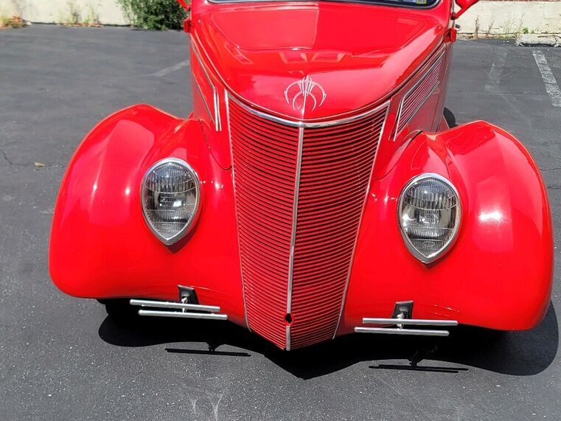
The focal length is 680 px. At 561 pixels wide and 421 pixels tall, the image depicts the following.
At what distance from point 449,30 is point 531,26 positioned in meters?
7.13

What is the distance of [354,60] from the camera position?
3.38 meters

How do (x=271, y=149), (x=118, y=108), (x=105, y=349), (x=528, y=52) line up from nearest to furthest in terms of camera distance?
1. (x=271, y=149)
2. (x=105, y=349)
3. (x=118, y=108)
4. (x=528, y=52)

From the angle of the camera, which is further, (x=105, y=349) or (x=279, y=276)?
(x=105, y=349)

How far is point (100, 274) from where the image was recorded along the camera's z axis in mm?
3442

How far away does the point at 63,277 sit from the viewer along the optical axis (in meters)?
3.48

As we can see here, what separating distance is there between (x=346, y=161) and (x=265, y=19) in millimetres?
1231

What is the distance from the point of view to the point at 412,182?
10.6 feet

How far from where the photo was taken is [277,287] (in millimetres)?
3229

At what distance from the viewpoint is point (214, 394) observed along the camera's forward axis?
11.4ft

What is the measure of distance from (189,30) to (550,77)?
19.5ft

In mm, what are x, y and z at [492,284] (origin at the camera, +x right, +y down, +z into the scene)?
(991, 348, 3211)

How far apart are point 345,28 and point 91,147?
1.53 meters

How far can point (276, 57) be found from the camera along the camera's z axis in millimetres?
3361

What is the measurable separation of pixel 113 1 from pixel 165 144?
8.48 meters

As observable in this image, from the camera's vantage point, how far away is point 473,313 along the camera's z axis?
3.27 m

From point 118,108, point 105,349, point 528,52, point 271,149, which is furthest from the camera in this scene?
point 528,52

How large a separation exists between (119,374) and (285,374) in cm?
87

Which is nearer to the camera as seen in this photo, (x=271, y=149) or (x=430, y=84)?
(x=271, y=149)

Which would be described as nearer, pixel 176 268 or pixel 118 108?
pixel 176 268

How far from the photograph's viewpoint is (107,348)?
3797 mm

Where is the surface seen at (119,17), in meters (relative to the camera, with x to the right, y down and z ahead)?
(-2.70, -3.23, 11.33)

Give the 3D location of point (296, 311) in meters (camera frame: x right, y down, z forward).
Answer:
(0.08, 0.47, 3.22)
